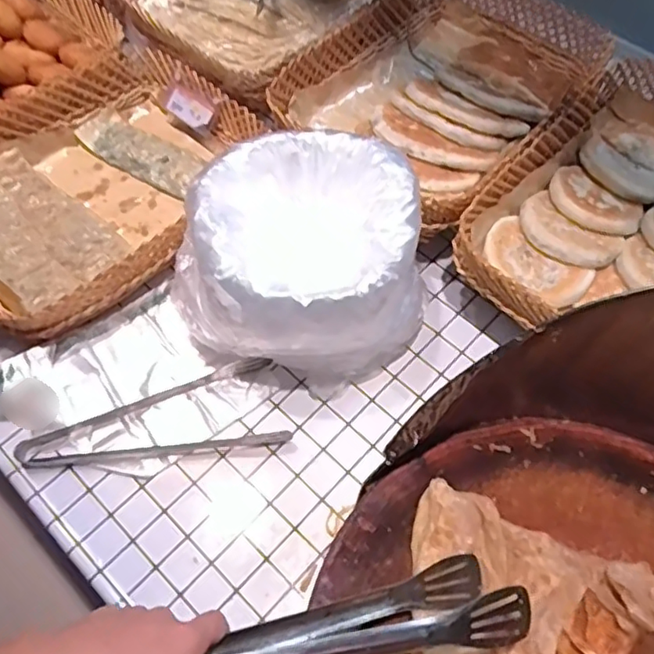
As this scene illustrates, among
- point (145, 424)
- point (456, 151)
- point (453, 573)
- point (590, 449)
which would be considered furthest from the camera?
point (456, 151)

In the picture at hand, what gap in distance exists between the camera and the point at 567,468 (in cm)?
59.4

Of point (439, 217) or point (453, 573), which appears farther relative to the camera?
point (439, 217)

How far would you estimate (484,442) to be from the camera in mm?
602

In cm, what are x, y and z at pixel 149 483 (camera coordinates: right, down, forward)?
(-18.2, 16.1, 63.7)

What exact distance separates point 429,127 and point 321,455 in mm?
411

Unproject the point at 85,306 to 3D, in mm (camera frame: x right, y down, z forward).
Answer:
(-259, -22, 665)

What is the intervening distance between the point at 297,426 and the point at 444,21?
599 mm

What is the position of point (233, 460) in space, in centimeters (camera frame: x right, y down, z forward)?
(-9.8, 14.0, 65.2)

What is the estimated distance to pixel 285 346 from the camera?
584 millimetres

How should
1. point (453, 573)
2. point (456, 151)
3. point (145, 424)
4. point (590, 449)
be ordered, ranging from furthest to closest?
point (456, 151) > point (145, 424) > point (590, 449) > point (453, 573)

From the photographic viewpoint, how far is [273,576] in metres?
0.604

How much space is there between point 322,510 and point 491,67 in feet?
1.993

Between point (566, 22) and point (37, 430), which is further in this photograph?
point (566, 22)

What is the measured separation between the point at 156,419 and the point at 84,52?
0.473m

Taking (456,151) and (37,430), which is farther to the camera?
(456,151)

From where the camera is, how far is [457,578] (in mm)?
524

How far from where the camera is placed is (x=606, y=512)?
581 mm

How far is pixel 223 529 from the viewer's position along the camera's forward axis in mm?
620

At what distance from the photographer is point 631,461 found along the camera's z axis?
1.955 feet

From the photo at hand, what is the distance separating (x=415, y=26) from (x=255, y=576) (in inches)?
28.40

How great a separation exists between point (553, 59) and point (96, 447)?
74.9cm

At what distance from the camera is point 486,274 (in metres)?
0.636
